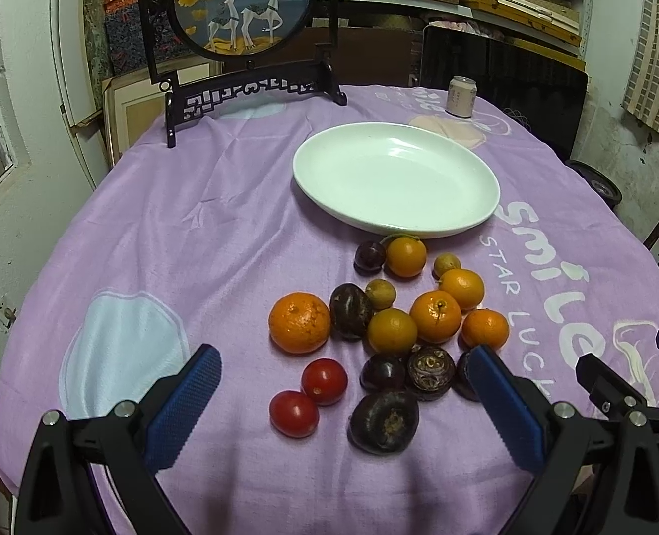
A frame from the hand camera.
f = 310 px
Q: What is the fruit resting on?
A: It is resting on a table covered with a light purple cloth.
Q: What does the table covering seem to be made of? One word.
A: Fabric
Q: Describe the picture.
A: Two gripper arms reach toward a group of orange, red, green and dark fruits in front of an empty pale plate on a cloth-covered table.
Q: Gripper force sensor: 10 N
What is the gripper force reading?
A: The gripper force sensor reads 10 N.
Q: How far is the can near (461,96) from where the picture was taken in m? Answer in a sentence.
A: In camera coordinates, the can near (461,96) has a depth of 0.550 m.
